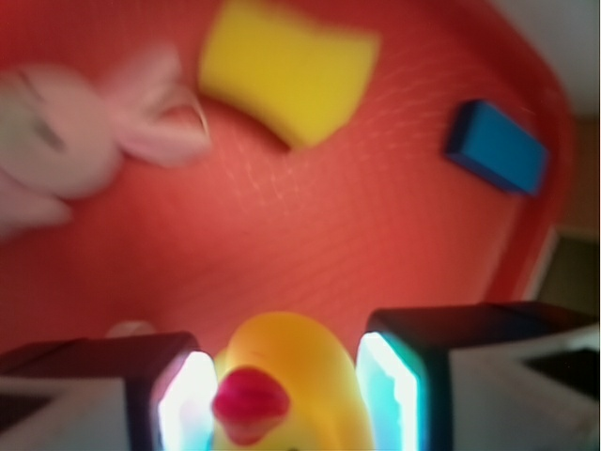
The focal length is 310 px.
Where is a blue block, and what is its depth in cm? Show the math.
Position in the image: (489, 145)
Opposite edges: (482, 178), (515, 122)
Size in pixels = sqrt((515 - 482)**2 + (178 - 122)**2) = 65 px
True size ~ 3.2 cm
Distance = focal length * true size / size in pixels = 310 * 3.2 / 65 = 15.3 cm
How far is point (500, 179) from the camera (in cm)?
15.9
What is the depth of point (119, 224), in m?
0.121
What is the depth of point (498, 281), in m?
0.183
